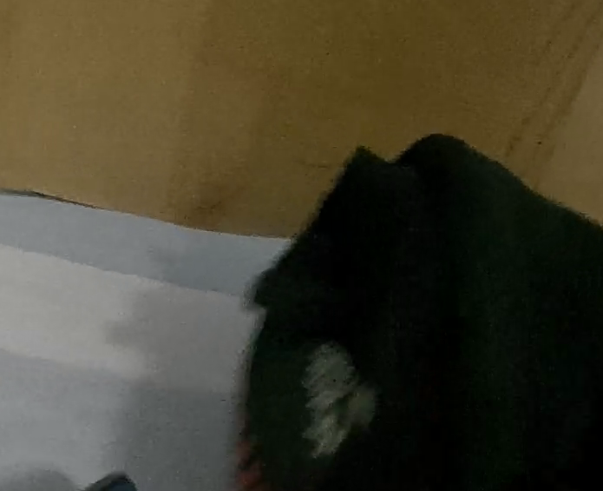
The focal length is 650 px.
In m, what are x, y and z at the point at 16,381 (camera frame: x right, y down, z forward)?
(-0.093, 0.041, 0.193)

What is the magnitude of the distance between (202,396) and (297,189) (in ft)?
0.447

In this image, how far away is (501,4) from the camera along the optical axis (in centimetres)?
27.0

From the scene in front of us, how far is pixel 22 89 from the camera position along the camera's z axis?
28.0cm

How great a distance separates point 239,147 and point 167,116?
0.037 metres

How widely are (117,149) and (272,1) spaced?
10.0 centimetres

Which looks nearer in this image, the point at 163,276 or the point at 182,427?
the point at 182,427

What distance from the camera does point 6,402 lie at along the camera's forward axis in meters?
0.185

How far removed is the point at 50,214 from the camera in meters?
0.277

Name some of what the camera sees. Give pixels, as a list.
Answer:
- bunched black garment [507, 359]

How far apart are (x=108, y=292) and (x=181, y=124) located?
9.4 centimetres

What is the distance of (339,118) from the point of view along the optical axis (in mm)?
301

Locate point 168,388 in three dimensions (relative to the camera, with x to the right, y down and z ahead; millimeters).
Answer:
(-45, 47, 210)

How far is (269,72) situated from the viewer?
28.7 cm

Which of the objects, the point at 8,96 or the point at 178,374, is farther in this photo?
the point at 8,96

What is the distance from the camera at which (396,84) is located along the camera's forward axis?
0.292 m

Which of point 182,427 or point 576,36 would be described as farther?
point 576,36

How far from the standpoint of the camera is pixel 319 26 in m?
0.276
